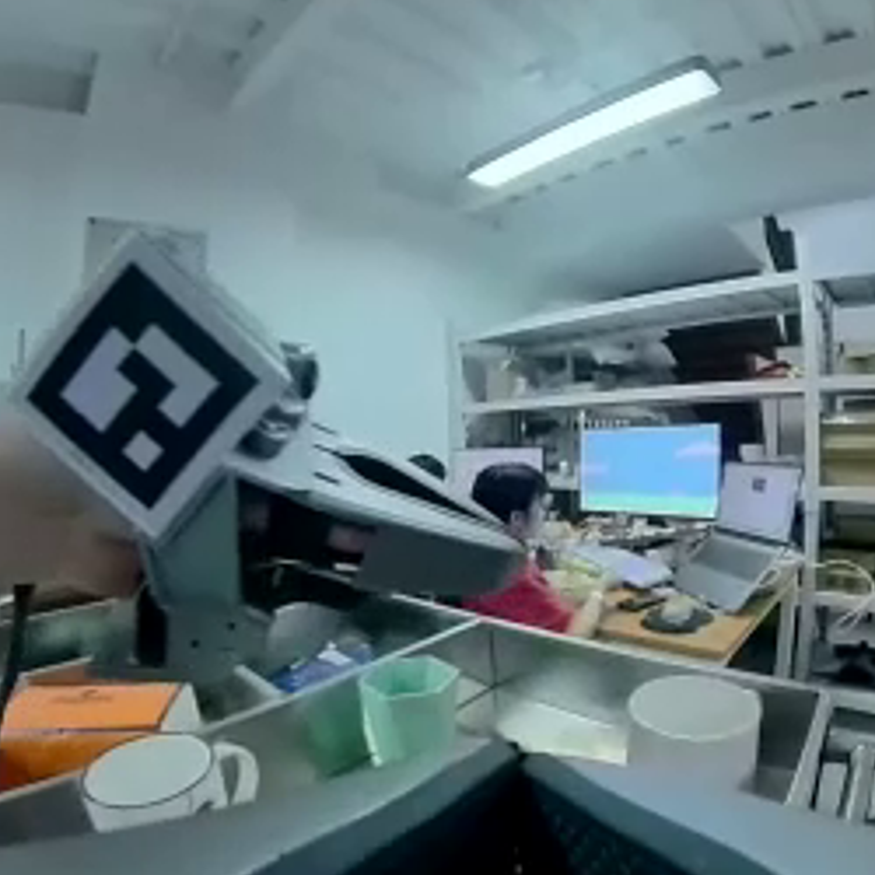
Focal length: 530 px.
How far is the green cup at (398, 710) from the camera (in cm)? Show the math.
Physical size: about 6.9 cm
Edge pixels: (358, 710), (456, 710)
Size in pixels = 456 - 358 = 98 px
Depth = focal length * physical size / size in pixels = 530 * 6.9 / 98 = 37.3 cm
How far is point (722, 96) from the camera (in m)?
1.99
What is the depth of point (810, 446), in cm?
185.3
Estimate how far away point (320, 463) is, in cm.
18.2
